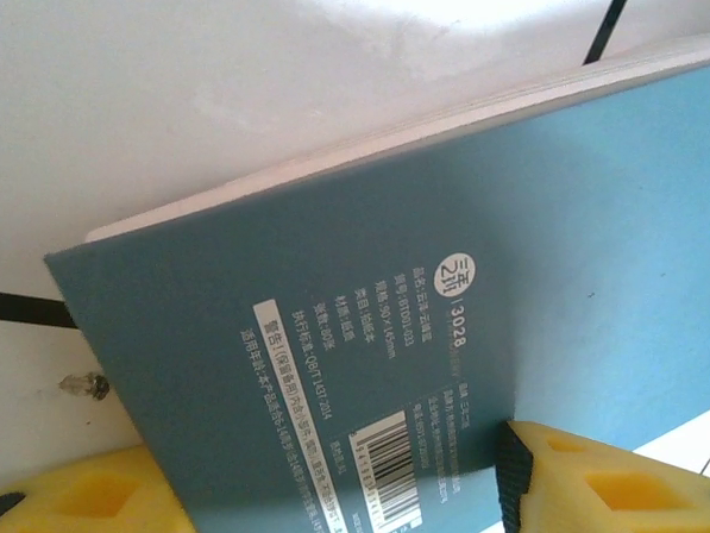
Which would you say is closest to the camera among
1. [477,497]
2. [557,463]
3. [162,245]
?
[162,245]

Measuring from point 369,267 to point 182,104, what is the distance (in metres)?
0.032

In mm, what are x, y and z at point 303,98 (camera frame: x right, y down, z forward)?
(-7, -24, 68)

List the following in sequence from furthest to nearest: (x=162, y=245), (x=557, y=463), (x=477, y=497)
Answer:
(x=477, y=497) → (x=557, y=463) → (x=162, y=245)

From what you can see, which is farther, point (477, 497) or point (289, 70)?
point (477, 497)

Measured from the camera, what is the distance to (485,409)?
0.086 meters

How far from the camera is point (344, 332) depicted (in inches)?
2.54

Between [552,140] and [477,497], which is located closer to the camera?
[552,140]

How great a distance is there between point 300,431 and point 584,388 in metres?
0.063

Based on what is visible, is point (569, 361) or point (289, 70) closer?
point (289, 70)

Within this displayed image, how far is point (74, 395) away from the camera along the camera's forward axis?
0.225 feet

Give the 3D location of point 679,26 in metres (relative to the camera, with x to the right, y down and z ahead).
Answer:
(0.069, -0.051, 0.098)

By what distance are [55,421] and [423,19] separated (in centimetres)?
8.1

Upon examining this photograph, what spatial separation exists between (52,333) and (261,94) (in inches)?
1.71

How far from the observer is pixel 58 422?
0.069 metres

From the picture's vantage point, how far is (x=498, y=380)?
0.084 m

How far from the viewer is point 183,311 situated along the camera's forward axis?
0.176ft

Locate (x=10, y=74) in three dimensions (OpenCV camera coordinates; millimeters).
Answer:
(-38, -21, 52)

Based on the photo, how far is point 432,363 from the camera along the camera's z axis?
75 mm

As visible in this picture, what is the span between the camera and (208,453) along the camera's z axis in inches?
2.47

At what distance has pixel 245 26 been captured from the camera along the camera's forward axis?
6.1cm

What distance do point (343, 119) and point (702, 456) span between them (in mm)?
243
